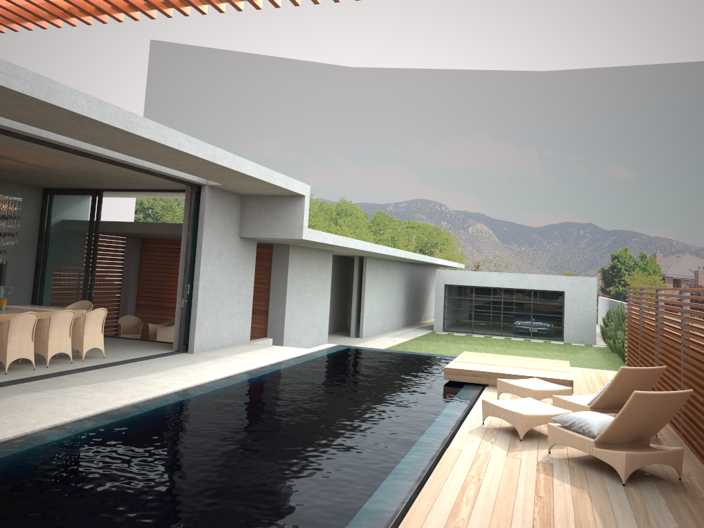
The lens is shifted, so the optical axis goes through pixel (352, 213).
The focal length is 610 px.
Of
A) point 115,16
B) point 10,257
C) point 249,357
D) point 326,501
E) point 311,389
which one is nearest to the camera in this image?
point 115,16

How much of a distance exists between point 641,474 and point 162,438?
4534 mm

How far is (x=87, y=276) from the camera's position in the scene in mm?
13499

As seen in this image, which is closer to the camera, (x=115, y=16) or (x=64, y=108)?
(x=115, y=16)

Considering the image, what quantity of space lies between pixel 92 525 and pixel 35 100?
13.8 ft

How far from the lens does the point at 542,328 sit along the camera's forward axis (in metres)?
26.0

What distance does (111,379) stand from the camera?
28.6ft

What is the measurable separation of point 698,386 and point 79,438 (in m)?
6.27

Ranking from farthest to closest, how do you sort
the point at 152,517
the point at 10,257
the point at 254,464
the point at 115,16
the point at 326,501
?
the point at 10,257 > the point at 254,464 > the point at 326,501 > the point at 152,517 > the point at 115,16

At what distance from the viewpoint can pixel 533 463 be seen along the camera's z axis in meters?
5.75

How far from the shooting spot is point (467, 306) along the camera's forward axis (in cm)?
2711

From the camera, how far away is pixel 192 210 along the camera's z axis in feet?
38.8

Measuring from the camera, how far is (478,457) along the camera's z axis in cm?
585

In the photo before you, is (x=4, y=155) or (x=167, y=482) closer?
(x=167, y=482)

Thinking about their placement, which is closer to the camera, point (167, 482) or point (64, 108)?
point (167, 482)

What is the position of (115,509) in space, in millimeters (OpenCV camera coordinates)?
(-1628, 2041, 4177)

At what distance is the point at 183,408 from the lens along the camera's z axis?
719 centimetres

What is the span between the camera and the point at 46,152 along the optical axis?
9.31 meters

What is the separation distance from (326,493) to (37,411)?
3798 mm

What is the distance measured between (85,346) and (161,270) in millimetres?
7421

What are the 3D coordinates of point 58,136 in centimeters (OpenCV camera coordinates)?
(-402, -105, 833)

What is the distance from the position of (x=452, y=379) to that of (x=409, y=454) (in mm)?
4251

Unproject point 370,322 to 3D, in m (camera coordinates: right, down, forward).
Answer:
(0.69, 4.16, 23.01)
